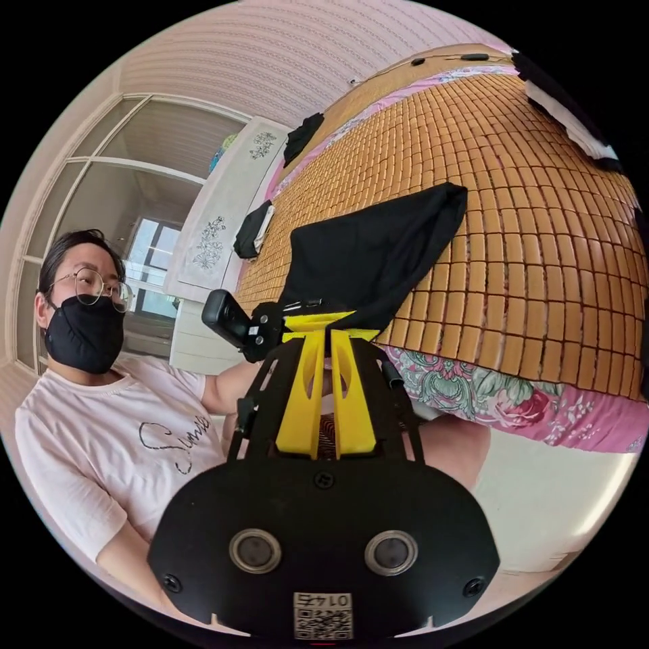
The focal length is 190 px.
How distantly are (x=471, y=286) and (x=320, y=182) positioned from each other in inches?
26.86

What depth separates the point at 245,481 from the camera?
0.042m

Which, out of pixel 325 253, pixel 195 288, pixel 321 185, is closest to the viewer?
pixel 325 253

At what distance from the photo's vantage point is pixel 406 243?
0.872 ft

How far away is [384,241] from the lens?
0.307 metres

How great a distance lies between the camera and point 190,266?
3.807 feet

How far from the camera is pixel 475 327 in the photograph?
178 mm

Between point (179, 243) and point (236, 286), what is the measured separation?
58.1 cm

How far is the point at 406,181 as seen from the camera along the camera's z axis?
0.282 meters

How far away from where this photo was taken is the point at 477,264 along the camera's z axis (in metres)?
0.181

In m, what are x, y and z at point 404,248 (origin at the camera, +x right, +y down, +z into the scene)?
(0.125, -0.132, 0.269)

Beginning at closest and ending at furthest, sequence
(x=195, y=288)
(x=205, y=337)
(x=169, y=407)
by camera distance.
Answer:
(x=169, y=407) < (x=195, y=288) < (x=205, y=337)

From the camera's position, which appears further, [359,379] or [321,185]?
[321,185]

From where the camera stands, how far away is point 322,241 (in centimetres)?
45.2

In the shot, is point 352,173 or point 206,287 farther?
point 206,287

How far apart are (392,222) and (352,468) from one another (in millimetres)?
360

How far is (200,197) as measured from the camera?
42.43 inches

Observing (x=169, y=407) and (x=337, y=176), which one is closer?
(x=169, y=407)

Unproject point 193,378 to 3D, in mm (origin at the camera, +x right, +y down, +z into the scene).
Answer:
(-326, 115, 393)

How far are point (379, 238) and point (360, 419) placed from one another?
331 millimetres

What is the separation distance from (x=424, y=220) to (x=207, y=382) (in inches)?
22.18

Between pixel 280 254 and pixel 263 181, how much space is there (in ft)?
4.021

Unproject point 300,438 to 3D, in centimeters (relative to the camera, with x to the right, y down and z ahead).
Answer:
(-0.9, 3.7, 6.0)
